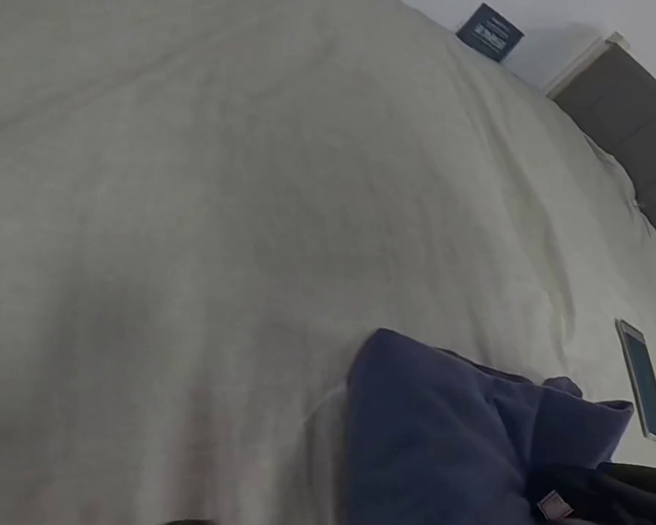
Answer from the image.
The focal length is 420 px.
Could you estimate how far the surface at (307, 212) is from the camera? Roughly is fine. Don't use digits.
twenty-six centimetres
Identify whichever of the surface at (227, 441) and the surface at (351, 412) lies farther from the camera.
the surface at (351, 412)
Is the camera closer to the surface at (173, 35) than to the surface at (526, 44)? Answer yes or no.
yes
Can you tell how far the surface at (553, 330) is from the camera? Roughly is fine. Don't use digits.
thirty-four centimetres
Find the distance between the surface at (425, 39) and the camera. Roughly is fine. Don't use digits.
seventy centimetres
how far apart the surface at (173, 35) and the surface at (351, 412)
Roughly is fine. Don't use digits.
thirty-one centimetres
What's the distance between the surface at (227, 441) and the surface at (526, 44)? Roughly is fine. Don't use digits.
one hundred thirty-six centimetres
